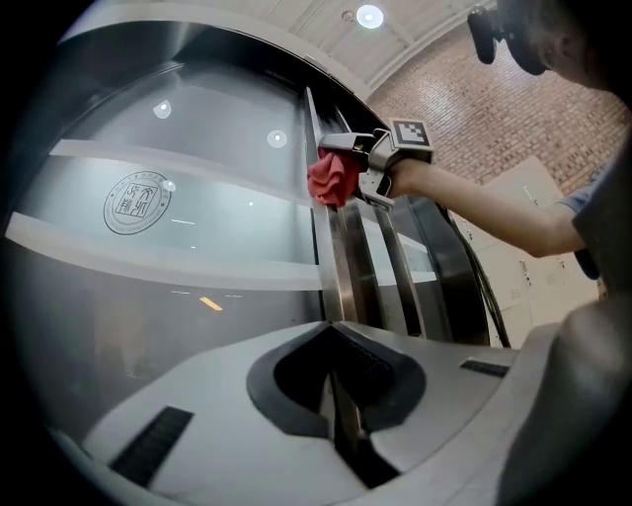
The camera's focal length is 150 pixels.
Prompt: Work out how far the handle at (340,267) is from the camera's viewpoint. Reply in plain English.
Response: About 0.213 m.

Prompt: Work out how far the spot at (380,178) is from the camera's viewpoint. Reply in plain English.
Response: About 0.203 m.

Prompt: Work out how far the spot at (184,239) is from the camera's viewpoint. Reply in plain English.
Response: About 0.178 m.

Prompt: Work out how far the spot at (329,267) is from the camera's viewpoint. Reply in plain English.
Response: About 0.219 m.

